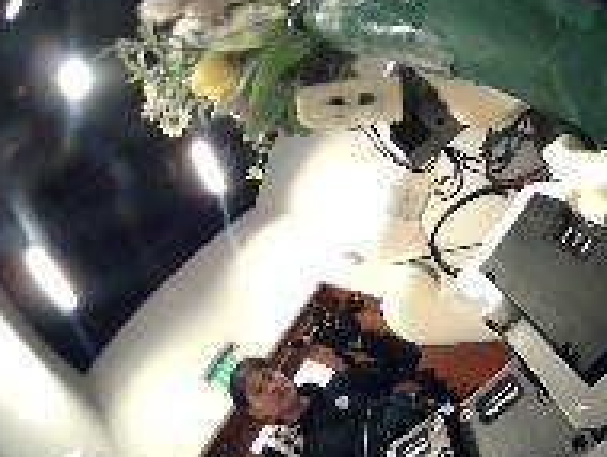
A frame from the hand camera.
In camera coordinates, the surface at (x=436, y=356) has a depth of 134.3 cm.
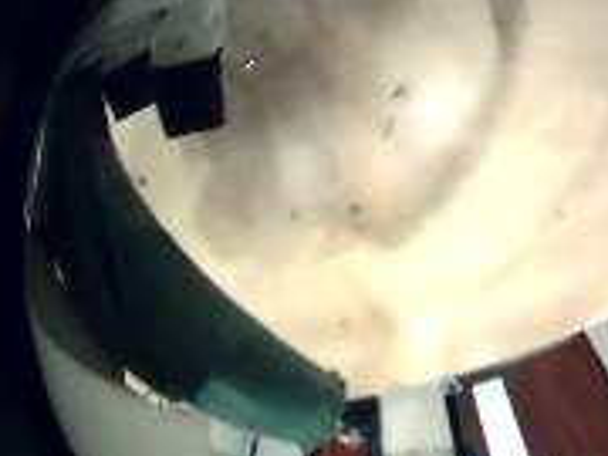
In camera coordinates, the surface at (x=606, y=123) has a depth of 6.8 cm.
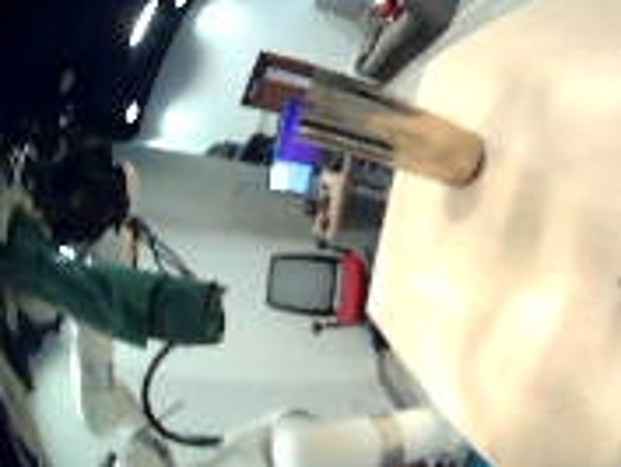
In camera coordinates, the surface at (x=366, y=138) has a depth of 34.4 cm.
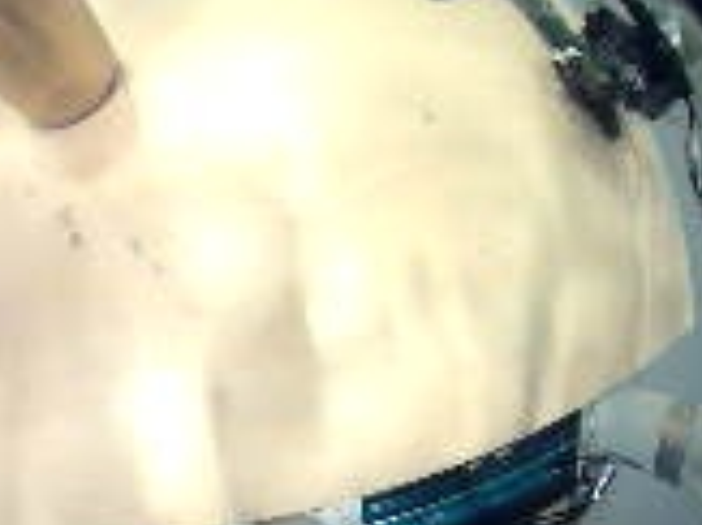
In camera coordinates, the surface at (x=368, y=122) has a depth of 29.6 cm.
